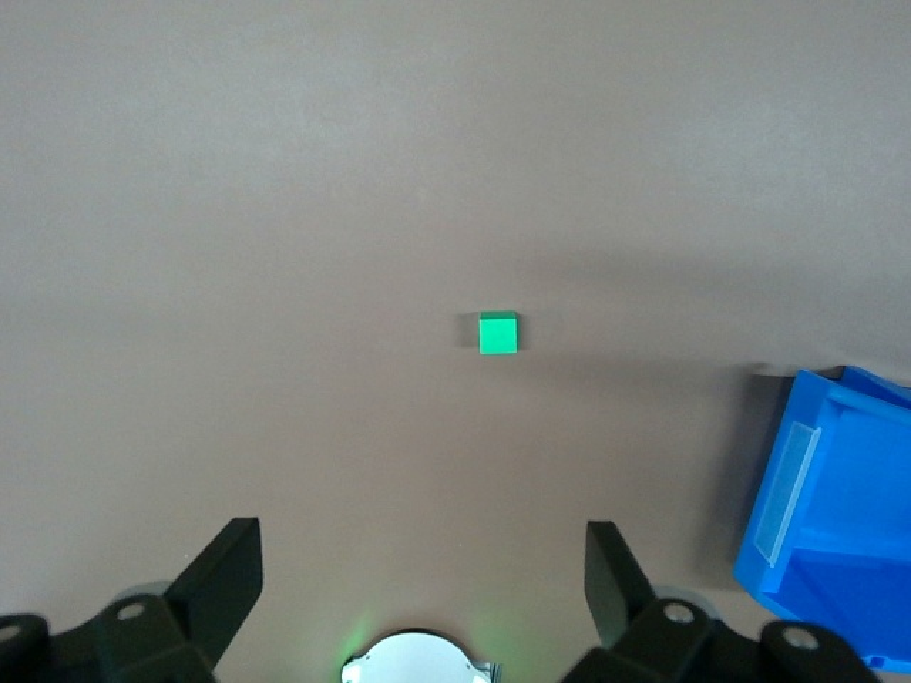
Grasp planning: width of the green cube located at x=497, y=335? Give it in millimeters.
36mm

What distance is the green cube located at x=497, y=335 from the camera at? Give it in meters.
0.507m

